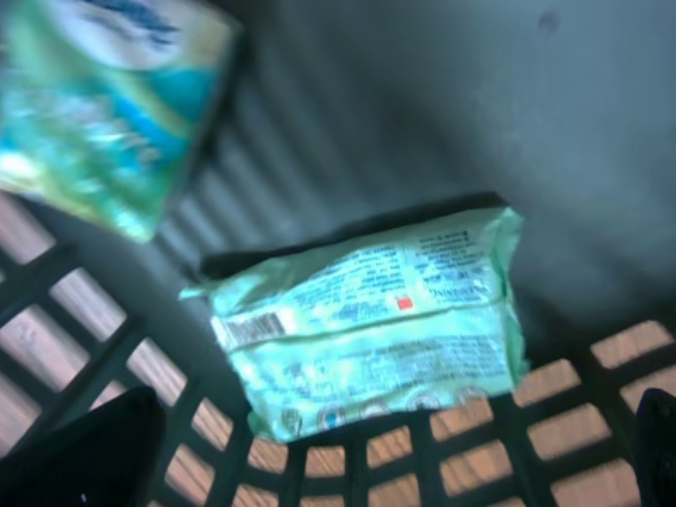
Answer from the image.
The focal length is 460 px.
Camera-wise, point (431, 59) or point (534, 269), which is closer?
point (431, 59)

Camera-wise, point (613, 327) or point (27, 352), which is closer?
point (27, 352)

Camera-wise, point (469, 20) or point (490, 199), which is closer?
point (469, 20)

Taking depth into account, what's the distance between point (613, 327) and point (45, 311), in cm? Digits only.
20.9

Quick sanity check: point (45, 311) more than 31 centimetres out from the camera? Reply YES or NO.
NO

